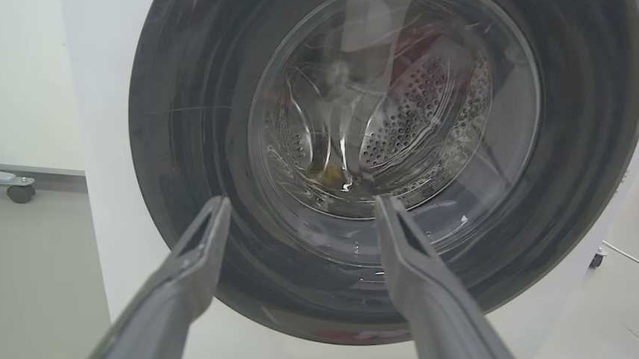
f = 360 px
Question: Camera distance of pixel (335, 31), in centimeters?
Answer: Approximately 35.3 cm.

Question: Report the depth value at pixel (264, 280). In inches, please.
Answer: Approximately 16.5 in.

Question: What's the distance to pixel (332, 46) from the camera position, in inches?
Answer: Approximately 14.3 in.

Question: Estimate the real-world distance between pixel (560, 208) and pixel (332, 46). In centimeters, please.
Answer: Approximately 30.9 cm.

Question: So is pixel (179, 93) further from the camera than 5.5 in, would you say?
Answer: Yes.

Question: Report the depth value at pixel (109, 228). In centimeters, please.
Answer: Approximately 38.0 cm.

